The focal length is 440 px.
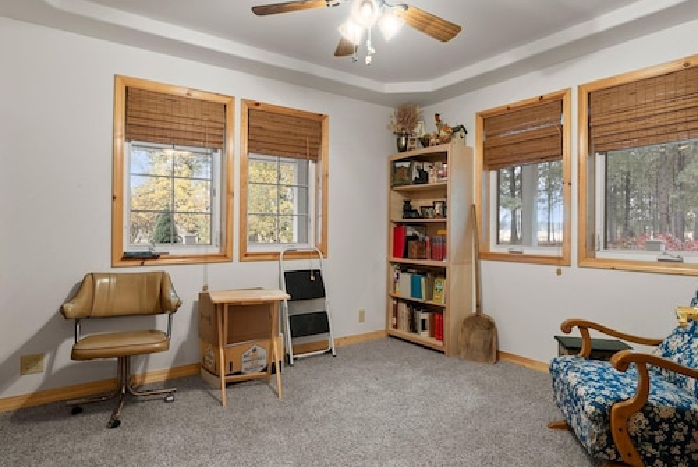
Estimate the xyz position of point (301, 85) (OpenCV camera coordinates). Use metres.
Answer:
(-0.44, -1.38, 4.07)

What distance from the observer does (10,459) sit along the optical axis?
2168mm

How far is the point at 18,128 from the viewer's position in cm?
282

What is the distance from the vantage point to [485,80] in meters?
3.92

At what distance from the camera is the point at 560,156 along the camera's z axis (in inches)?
139

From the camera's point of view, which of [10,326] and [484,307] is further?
[484,307]

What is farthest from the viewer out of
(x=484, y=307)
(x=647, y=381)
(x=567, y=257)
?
(x=484, y=307)

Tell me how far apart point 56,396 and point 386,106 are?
3.82 m

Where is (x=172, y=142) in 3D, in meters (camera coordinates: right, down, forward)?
(-1.39, -0.71, 3.43)

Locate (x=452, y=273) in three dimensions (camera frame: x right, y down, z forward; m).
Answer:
(0.94, 0.37, 4.00)

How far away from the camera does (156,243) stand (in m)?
3.45

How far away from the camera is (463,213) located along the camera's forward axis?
409cm

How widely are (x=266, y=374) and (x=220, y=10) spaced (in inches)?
100

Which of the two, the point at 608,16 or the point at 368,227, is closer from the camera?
the point at 608,16

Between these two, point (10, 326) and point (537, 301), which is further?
point (537, 301)

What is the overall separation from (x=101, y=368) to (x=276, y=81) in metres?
2.70

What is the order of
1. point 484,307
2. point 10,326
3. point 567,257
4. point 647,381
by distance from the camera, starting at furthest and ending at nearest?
point 484,307
point 567,257
point 10,326
point 647,381

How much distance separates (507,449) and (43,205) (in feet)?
10.5

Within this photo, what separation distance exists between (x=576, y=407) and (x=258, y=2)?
295 cm

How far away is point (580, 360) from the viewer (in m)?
2.48

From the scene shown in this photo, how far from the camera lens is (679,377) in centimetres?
225

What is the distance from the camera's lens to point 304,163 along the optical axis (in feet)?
13.9

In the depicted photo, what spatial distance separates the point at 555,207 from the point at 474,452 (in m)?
2.19
